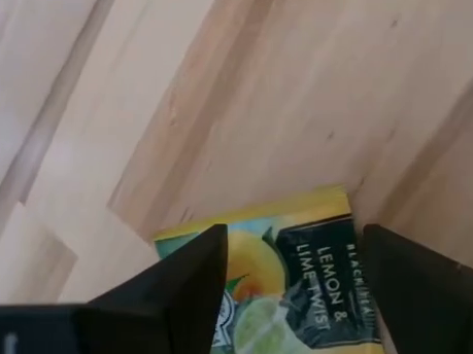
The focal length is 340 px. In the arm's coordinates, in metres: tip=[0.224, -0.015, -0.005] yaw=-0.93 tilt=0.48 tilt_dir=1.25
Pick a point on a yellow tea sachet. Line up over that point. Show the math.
Yellow tea sachet: pixel (280, 278)
Spot straight below the gripper: (299, 240)
Gap right in the picture ~ -0.007 m
Gap up in the picture ~ -0.013 m
Picture right, in the arm's axes = (cos(yaw), sin(yaw)) = (cos(-0.93), sin(-0.93)) = (0.598, -0.802)
Picture up, in the arm's axes = (-sin(yaw), cos(yaw)) = (0.802, 0.598)
Move = gap right * picture right + gap up * picture up = -0.007 * (0.598, -0.802) + (-0.013) * (0.802, 0.598) = (-0.015, -0.002) m
Goal = tip + move = (0.224, -0.015) + (-0.015, -0.002) = (0.209, -0.017) m
Distance to move = sqrt((-0.015)**2 + (-0.002)**2) = 0.015 m
Already lined up (within 0.02 m)? 0.015 < 0.02, so yes
